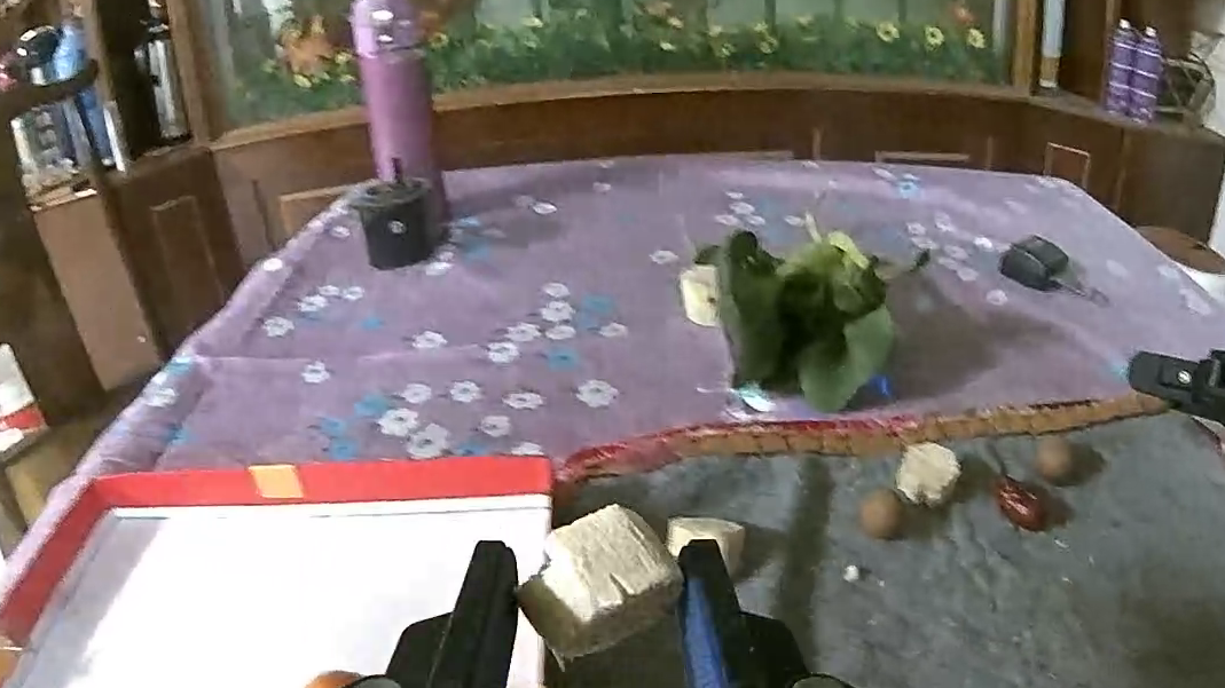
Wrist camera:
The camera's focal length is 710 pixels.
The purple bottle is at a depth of 0.57 meters.
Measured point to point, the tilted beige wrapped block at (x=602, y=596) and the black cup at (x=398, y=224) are 0.50 meters apart.
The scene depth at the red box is 0.28 meters.
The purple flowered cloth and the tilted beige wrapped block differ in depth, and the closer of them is the tilted beige wrapped block.
